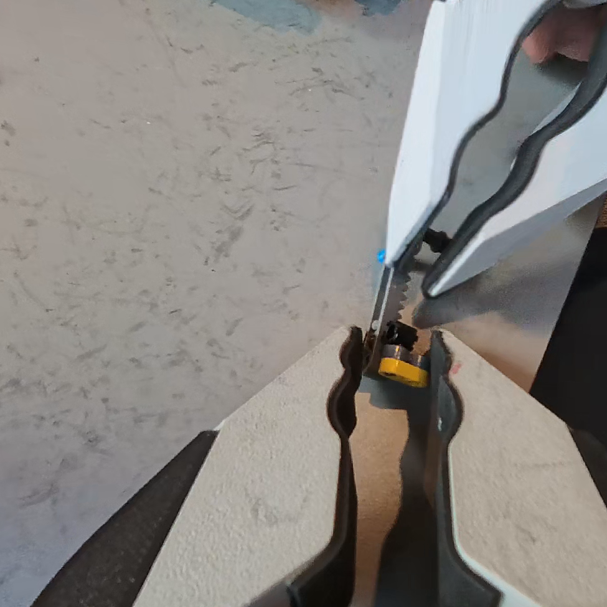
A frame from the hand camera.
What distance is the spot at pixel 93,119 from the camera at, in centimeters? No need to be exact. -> I'd estimate 20 centimeters.
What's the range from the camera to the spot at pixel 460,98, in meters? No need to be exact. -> 0.13 meters from the camera.
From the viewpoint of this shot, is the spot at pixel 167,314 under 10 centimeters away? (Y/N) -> N
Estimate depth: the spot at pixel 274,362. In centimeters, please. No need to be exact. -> Approximately 16 centimeters.
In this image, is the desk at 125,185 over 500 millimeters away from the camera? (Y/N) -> N
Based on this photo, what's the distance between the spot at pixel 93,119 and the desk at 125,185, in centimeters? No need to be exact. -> Around 3 centimeters, point to point.
